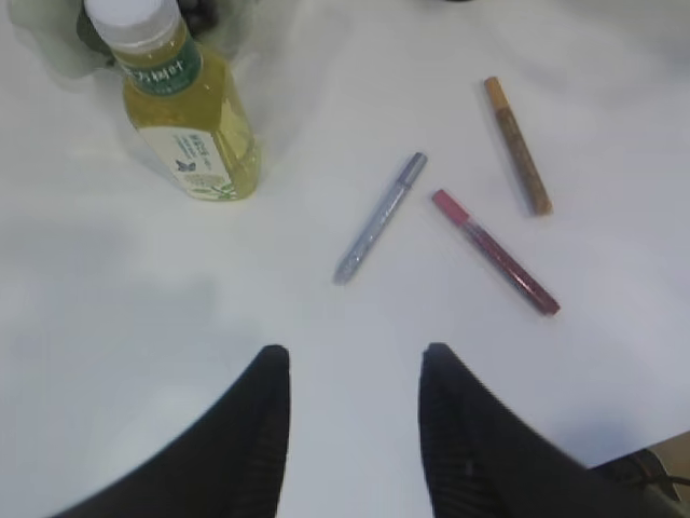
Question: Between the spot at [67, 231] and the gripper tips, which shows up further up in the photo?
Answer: the spot at [67, 231]

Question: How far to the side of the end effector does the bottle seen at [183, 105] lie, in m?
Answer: left by 0.097 metres

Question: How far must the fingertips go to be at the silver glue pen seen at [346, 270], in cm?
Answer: roughly 29.2 centimetres

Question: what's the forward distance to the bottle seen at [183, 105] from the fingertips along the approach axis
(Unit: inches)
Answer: roughly 8.4 inches

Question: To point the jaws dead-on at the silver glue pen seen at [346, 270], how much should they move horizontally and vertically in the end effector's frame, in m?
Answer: left by 0.003 metres; down by 0.096 metres

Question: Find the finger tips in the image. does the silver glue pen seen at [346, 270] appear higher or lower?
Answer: higher

